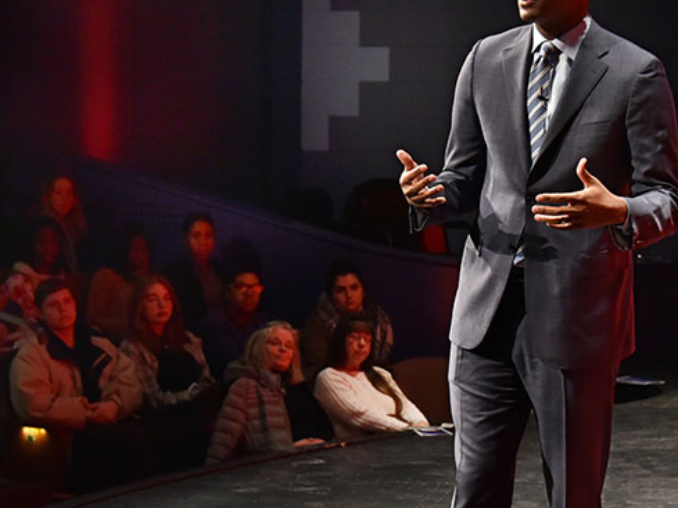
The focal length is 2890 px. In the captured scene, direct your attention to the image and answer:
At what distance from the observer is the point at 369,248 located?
11.8 metres

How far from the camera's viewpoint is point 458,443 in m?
4.73

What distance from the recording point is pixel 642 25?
46.3 feet

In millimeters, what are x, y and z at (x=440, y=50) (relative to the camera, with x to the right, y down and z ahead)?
(500, -1006, 14236)

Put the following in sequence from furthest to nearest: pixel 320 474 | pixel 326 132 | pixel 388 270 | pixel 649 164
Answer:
pixel 326 132, pixel 388 270, pixel 320 474, pixel 649 164

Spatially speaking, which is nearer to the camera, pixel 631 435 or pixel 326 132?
pixel 631 435

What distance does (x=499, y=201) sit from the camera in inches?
182

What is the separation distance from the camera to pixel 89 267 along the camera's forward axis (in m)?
11.0

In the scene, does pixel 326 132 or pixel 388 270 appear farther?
pixel 326 132

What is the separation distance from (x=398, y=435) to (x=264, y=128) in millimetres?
5590

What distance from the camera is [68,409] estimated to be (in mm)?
9136

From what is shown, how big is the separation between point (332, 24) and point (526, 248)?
384 inches

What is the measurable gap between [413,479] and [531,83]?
4.26 m

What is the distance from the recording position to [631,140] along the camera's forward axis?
14.8 feet

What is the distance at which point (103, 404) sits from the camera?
934 cm

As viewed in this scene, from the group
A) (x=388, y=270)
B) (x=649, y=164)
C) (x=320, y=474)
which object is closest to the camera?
(x=649, y=164)

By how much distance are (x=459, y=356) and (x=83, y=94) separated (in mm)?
9698

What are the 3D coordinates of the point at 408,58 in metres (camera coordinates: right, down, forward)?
(0.34, -0.97, 14.25)

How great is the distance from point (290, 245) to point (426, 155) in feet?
9.40

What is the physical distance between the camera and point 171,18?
14.8 meters

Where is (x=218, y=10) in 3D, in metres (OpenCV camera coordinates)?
(-0.63, -1.28, 15.15)

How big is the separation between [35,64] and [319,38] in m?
1.42

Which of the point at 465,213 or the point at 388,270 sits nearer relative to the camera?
the point at 465,213
